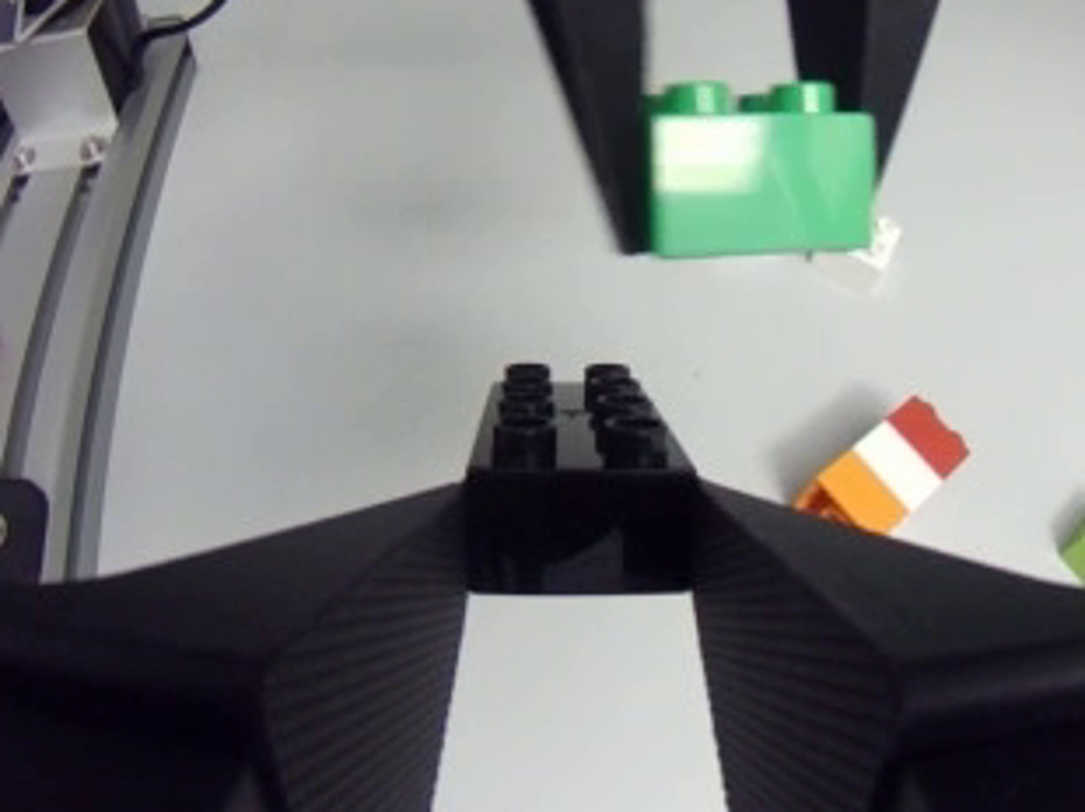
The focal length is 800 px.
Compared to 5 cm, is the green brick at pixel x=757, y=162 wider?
No
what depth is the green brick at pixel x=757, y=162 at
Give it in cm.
The range from the camera to the green brick at pixel x=757, y=162 is 10.4 cm.
